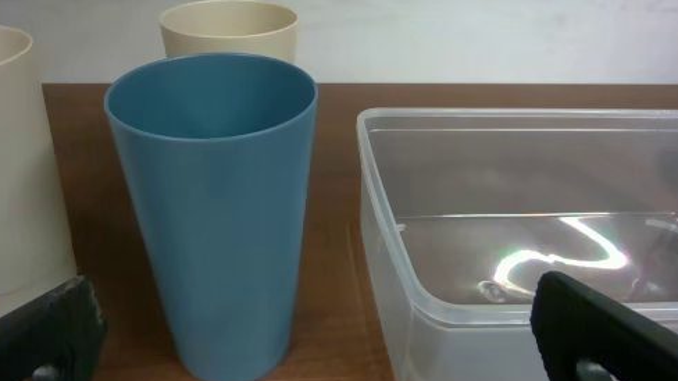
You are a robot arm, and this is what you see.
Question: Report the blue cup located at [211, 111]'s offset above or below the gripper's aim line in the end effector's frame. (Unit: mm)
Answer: In the gripper's own frame, the vertical correction needed to align with the blue cup located at [211, 111] is 24 mm down.

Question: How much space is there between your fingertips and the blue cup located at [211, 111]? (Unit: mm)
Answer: Measured from the fingertips, the blue cup located at [211, 111] is 170 mm away.

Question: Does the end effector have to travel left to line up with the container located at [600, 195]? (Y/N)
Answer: N.

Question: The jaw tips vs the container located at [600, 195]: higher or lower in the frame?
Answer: The jaw tips are lower in the frame.

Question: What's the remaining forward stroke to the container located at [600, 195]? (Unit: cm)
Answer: Ignoring sideways offset, the container located at [600, 195] is ahead of the fingertips along the approach axis by 25.6 cm.

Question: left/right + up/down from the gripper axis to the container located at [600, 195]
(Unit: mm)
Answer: The sideways and vertical offset from the gripper's axis to the container located at [600, 195] is 241 mm right and 142 mm down.

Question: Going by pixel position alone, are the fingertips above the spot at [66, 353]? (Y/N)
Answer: Y.

